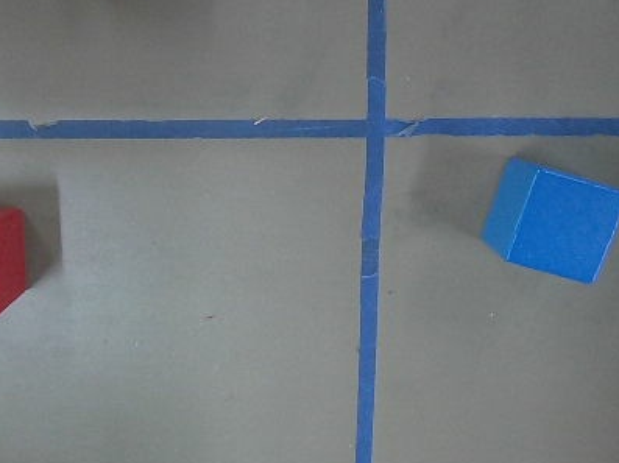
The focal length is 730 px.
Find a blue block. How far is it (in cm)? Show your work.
Position in the image: (552, 223)
Endpoints: (493, 203), (611, 239)
Size in the image = √((611 − 493)² + (239 − 203)²) = 123 px
Physical size ≈ 6.2 cm
Distance = focal length × physical size ÷ size in the image = 730 × 6.2 ÷ 123 = 36.8 cm
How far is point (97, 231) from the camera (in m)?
0.41
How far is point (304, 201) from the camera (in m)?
0.41
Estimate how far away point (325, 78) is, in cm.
39.0
